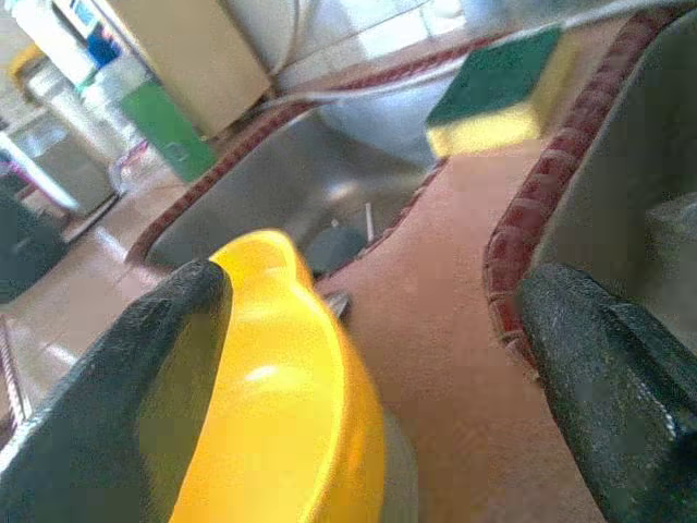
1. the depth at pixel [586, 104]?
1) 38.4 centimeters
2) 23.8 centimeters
2
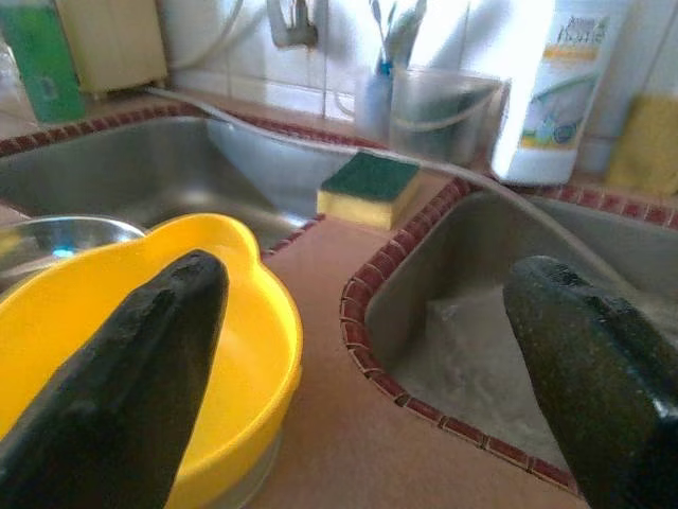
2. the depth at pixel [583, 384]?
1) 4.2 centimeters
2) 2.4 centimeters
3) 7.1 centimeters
3
